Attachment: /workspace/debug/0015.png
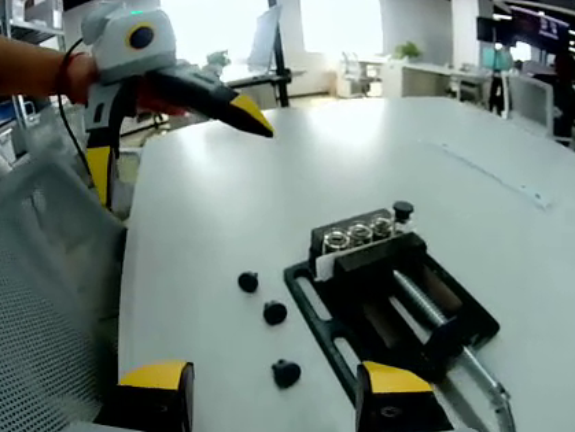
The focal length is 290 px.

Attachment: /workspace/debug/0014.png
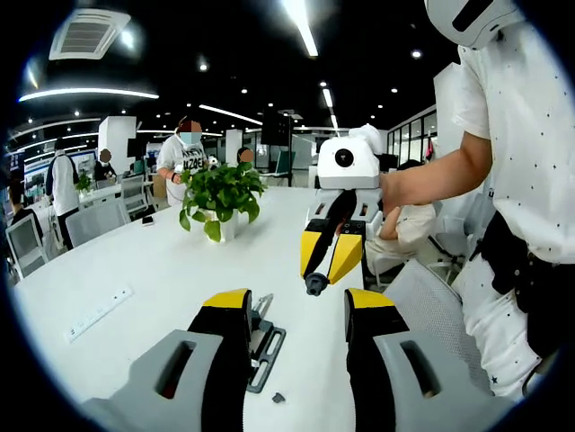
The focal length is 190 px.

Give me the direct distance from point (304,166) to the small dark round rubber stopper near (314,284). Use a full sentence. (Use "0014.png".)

distance from point (304,166) to the small dark round rubber stopper near (314,284) is roughly 553.1 cm

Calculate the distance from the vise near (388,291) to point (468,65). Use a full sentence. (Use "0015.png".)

The vise near (388,291) and point (468,65) sit about 462.7 cm from each other.

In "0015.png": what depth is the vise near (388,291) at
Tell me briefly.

The vise near (388,291) is at a depth of 20.7 cm.

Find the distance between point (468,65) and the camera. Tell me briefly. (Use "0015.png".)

The camera is separated from point (468,65) by 326.6 cm.

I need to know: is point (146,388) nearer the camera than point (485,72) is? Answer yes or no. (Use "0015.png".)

yes

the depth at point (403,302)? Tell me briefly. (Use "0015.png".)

Looking through the camera, point (403,302) is about 19.6 cm away.

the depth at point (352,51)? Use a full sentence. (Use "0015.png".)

As far as I can tell, point (352,51) is 447.2 cm from the camera.

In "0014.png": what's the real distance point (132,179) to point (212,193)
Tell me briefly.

Straight-line distance, point (132,179) to point (212,193): 263.3 cm.

